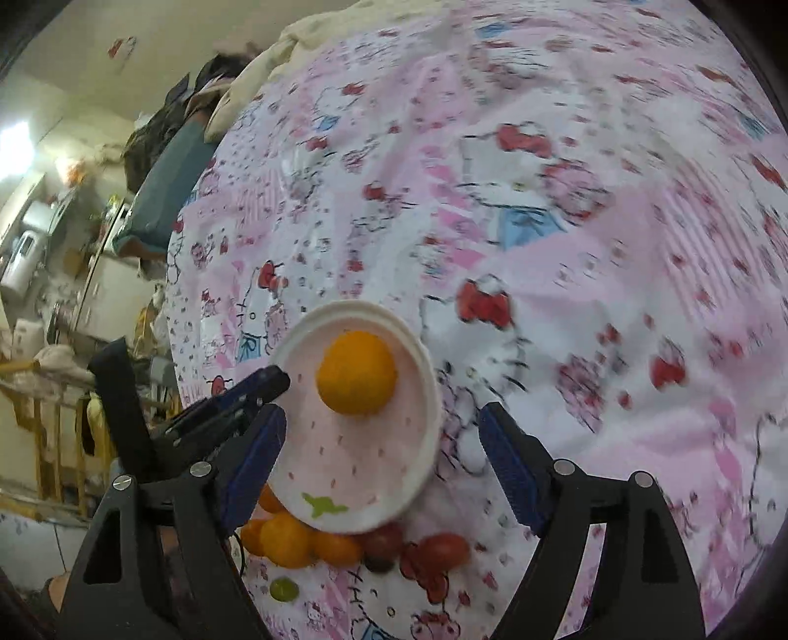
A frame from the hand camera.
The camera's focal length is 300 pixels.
The orange at (357, 374) width?
a. 5.7 cm
b. 11.5 cm
c. 23.2 cm
d. 2.8 cm
Answer:
a. 5.7 cm
From where this photo was taken, how far away is the cartoon-print cloth?
a. 3.8 cm
b. 18.3 cm
c. 8.4 cm
d. 1.8 cm
Answer:
b. 18.3 cm
Estimate the camera's range to the orange at (357, 374).
a. 20.9 cm
b. 11.2 cm
Answer:
a. 20.9 cm
How much is the distance from the orange at (357, 374) to the cartoon-print cloth at (556, 185)?
a. 20.6 cm
b. 9.6 cm
c. 14.0 cm
d. 6.5 cm
Answer:
a. 20.6 cm
